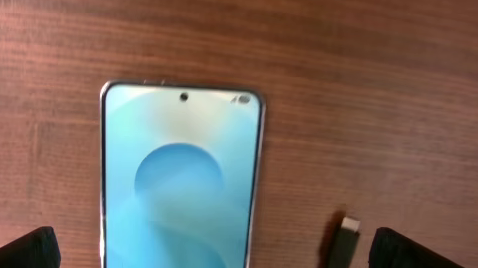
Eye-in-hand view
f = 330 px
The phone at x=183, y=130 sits 5.8 centimetres from the gripper's fingertips.
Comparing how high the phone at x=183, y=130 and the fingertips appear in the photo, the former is higher.
